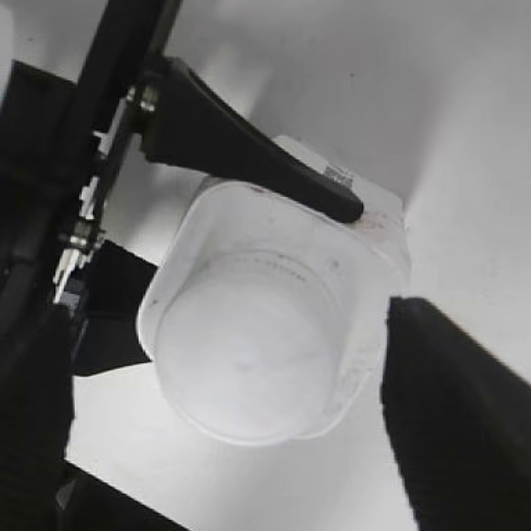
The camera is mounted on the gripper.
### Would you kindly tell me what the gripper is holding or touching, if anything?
A black gripper finger appears to be against the rim of a white, translucent plastic container.

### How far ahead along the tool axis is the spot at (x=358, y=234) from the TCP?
About 45mm

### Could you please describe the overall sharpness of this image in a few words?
Somewhat soft and slightly blurry

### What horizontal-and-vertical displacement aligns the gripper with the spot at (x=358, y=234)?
Right 32mm, up 0mm

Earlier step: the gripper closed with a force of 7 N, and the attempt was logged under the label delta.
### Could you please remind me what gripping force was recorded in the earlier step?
7 N

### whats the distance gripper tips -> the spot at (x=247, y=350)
About 18mm

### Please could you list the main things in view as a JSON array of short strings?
["white plastic container", "black gripper parts", "pale surface"]

